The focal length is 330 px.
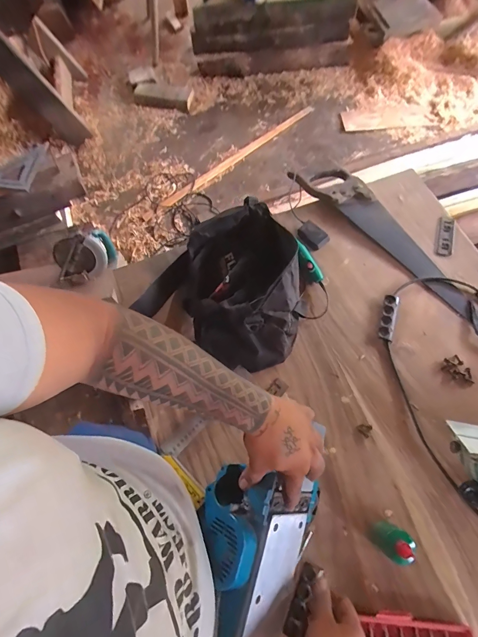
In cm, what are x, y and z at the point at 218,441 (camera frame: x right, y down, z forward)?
(-3.9, 23.9, 63.4)

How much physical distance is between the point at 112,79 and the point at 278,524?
2.251m

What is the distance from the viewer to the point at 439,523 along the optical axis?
568mm

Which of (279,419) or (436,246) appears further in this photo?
(436,246)

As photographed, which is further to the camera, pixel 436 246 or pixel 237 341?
pixel 436 246

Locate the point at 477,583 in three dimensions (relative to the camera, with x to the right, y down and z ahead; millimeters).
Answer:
(398, 443, 544)

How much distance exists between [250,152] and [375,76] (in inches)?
45.98

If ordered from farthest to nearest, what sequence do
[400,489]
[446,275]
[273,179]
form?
[273,179] > [446,275] > [400,489]

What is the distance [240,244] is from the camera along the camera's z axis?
72.3 centimetres

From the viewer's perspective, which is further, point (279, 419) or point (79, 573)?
point (279, 419)

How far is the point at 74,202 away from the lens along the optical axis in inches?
60.20

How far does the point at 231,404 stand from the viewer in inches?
15.96

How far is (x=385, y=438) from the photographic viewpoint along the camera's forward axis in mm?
630

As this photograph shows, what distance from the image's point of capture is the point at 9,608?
0.512 ft

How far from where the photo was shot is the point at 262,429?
41.4 centimetres

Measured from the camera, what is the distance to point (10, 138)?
147.3cm

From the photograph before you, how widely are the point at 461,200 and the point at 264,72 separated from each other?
5.270ft

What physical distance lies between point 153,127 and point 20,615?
2096 mm

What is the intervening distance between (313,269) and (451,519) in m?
0.537

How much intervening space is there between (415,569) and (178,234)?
1.488 metres

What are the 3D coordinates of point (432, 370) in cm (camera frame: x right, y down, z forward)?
(40.0, 10.7, 67.5)

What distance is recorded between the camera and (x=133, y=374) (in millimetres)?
364

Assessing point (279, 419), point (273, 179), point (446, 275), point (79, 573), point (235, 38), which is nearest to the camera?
point (79, 573)
